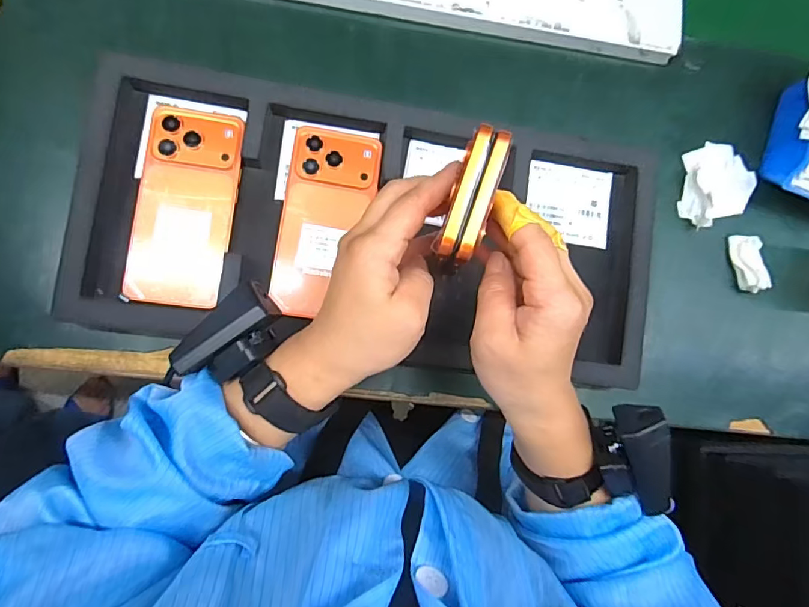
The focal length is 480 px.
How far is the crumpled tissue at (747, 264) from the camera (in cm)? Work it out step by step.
Endpoints: (741, 235), (756, 293)
Real size ≈ 5.9 cm
Size in the image = sqrt((756 - 741)^2 + (293 - 235)^2) = 60 px
Depth = focal length * real size / size in the image = 480 * 5.9 / 60 = 47.2 cm
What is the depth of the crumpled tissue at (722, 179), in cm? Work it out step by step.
Endpoints: (709, 141), (709, 227)
Real size ≈ 8.3 cm
Size in the image = 227 - 141 = 86 px
Depth = focal length * real size / size in the image = 480 * 8.3 / 86 = 46.3 cm
